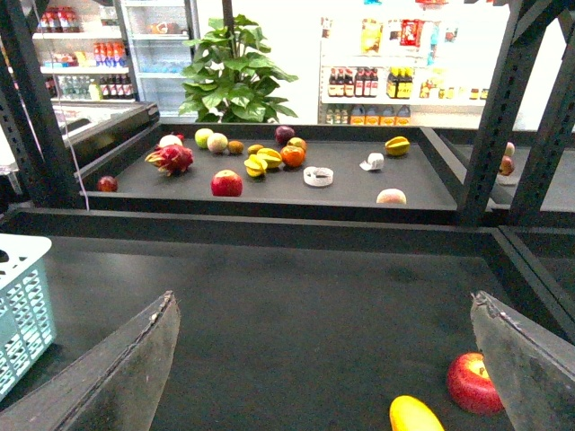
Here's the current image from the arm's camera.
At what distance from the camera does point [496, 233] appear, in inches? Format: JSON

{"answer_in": 31.9}

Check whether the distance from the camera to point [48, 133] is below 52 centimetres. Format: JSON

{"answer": false}

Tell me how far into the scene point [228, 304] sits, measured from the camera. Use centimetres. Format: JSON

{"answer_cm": 70.5}

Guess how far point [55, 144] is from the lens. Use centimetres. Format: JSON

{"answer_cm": 87.6}

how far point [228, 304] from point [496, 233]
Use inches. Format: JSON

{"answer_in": 24.3}

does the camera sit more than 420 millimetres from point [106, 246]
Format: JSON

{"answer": true}

